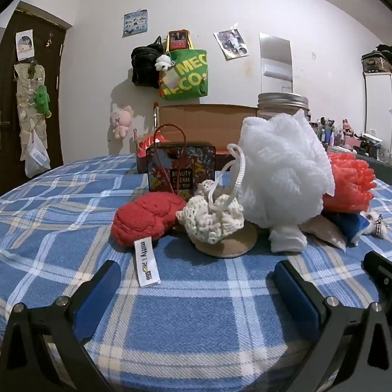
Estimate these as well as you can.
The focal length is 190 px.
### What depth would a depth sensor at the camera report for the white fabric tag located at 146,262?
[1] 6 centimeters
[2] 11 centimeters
[2]

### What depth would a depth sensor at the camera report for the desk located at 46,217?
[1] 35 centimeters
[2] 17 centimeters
[2]

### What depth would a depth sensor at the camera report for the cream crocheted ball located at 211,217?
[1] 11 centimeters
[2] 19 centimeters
[1]

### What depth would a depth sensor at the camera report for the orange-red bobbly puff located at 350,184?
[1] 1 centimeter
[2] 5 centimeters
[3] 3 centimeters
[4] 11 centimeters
[4]

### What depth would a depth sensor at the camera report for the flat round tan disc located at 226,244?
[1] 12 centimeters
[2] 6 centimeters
[1]

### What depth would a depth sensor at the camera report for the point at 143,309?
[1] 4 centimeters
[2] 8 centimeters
[2]

